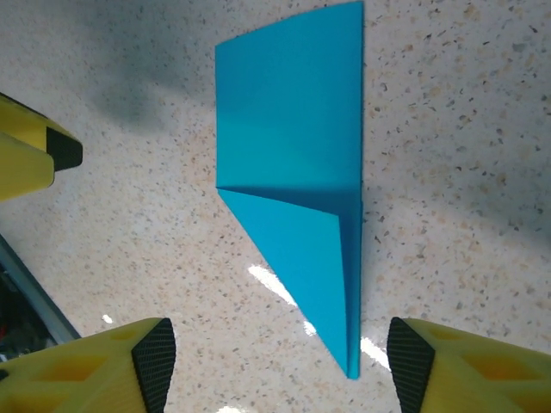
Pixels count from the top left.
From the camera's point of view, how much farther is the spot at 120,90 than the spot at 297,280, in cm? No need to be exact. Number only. 9
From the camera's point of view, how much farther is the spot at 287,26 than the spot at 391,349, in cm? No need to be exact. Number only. 10
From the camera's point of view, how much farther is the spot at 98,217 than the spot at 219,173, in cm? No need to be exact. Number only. 8
